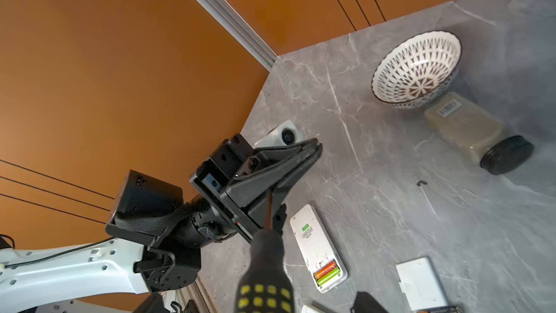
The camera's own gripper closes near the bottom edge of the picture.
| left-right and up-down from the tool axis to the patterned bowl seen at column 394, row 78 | Right: 23.7 centimeters, up: 4.8 centimeters. |
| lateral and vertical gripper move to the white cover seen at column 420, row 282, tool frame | Right: 20.0 centimeters, down: 14.7 centimeters. |
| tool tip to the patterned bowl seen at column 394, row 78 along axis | 35.0 centimeters. |
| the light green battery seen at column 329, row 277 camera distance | 35.6 centimeters. |
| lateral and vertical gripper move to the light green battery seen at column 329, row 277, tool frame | Right: 11.4 centimeters, down: 20.8 centimeters. |
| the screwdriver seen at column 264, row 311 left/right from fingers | Right: 0.3 centimeters. |
